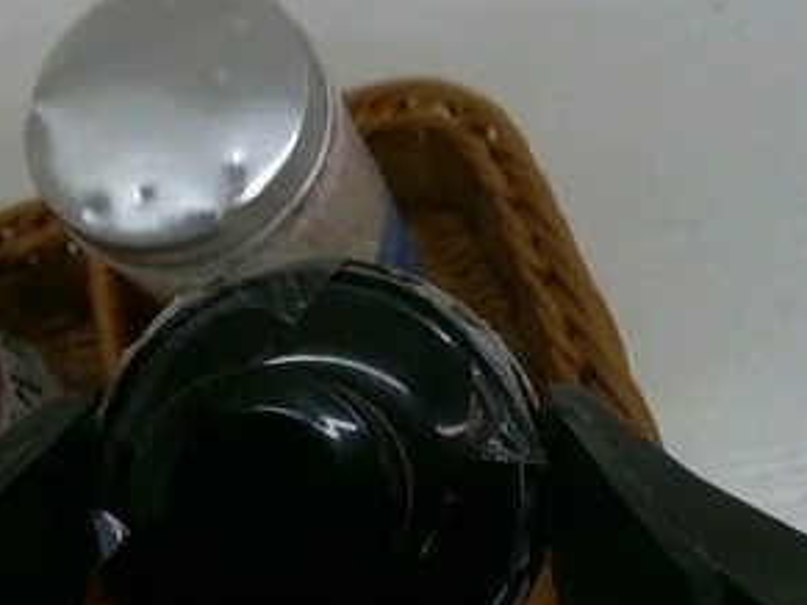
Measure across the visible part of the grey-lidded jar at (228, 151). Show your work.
Real size ≈ 5.4 cm
Endpoints: (77, 232), (336, 94)
Apparent size = √((336 - 77)² + (232 - 94)²) = 293 px
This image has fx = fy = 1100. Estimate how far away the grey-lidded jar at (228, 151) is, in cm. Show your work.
Depth = focal length · real size / apparent size = 1100 · 5.4 / 293 = 20.3 cm
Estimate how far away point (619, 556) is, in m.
0.103
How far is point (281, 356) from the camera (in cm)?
13.1
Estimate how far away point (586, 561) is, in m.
0.117
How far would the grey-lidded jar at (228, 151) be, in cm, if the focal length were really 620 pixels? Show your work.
Depth = focal length · real size / apparent size = 620 · 5.4 / 293 = 11.4 cm
